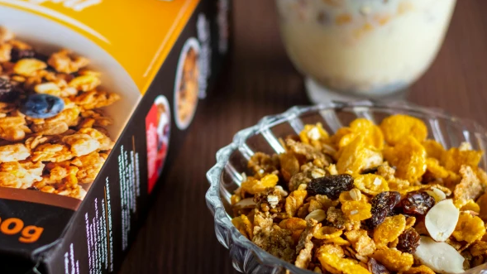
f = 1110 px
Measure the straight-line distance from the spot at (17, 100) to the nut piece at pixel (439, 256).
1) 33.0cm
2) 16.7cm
2
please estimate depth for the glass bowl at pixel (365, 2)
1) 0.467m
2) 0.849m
1
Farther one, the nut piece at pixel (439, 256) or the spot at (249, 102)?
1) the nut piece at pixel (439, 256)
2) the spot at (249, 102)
2
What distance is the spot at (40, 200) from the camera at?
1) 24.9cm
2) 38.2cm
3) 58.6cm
2
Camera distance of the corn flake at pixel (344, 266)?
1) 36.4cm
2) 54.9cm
1
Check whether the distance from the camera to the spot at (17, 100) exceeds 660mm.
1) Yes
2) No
2
